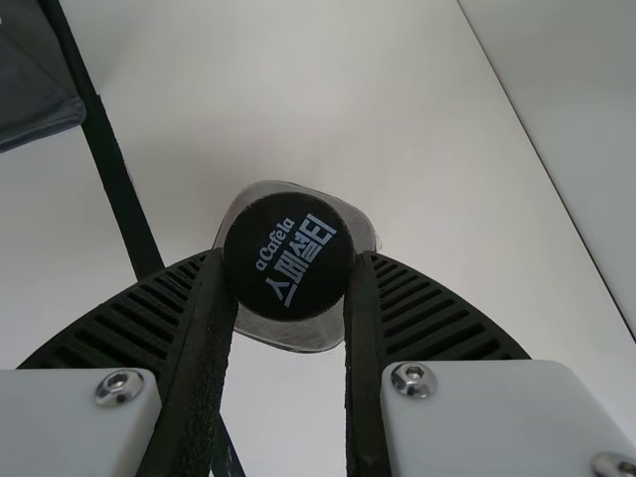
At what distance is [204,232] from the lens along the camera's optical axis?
27.6cm

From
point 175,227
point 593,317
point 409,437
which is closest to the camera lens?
point 409,437

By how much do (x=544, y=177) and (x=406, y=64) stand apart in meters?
0.143

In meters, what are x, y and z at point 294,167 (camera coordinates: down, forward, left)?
(-0.053, 0.291, 0.018)

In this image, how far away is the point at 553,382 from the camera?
63 millimetres

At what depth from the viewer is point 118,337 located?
80 mm

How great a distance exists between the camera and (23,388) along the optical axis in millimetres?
63

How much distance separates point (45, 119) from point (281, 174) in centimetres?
16.7

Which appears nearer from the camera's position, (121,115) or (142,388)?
(142,388)

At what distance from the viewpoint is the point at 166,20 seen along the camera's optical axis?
11.83 inches

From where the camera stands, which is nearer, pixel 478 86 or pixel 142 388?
pixel 142 388

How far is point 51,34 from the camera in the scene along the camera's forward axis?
0.899 ft

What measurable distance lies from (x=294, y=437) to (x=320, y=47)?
0.954ft

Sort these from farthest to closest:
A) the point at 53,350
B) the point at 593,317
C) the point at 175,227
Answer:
the point at 593,317 → the point at 175,227 → the point at 53,350

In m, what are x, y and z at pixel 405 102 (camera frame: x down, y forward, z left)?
(-0.107, 0.309, -0.069)

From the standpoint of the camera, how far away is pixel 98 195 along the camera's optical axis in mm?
273

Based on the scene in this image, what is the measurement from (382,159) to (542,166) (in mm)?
132

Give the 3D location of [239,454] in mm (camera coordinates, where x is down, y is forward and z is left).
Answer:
(143, 255, 52)

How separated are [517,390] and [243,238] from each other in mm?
75

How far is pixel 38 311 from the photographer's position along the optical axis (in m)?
0.257

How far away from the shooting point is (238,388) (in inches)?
10.30

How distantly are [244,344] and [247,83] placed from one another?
19.3 cm

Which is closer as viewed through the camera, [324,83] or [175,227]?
[175,227]
